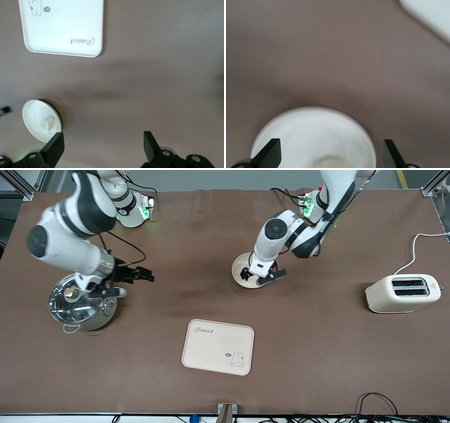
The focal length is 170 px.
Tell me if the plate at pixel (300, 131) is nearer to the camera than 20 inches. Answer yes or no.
yes
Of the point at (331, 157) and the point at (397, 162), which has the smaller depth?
the point at (397, 162)
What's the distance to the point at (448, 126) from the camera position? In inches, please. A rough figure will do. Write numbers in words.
eleven inches
